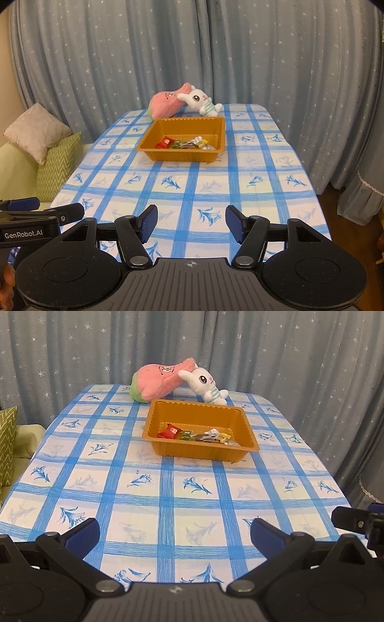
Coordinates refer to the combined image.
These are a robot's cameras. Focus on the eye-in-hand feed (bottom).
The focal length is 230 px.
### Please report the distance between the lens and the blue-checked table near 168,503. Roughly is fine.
Around 44 centimeters.

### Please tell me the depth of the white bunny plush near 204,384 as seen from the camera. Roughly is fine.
Around 72 centimeters.

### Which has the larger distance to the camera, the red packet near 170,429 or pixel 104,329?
Pixel 104,329.

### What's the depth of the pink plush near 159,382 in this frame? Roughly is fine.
Around 72 centimeters.

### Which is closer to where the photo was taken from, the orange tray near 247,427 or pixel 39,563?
Pixel 39,563.

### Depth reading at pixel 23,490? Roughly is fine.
Around 39 centimeters.

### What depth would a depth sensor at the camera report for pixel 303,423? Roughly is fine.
Around 126 centimeters.

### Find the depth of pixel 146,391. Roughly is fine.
Around 69 centimeters.

